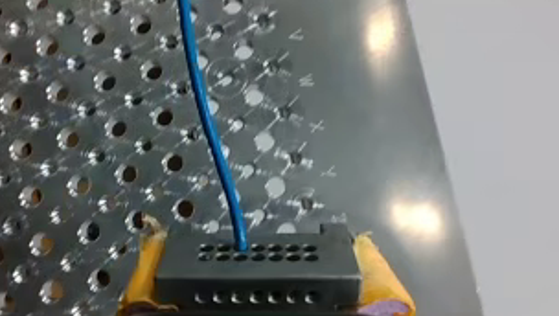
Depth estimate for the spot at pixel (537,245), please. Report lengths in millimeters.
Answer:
~245 mm.
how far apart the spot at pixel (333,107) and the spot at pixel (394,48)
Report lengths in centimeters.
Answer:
~3.6 cm.
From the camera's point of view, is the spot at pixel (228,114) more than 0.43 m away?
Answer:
No.
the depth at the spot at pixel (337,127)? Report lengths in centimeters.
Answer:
~23.7 cm.
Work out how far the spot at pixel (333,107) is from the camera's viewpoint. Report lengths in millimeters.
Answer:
~238 mm.
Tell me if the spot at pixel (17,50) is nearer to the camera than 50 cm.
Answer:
Yes.
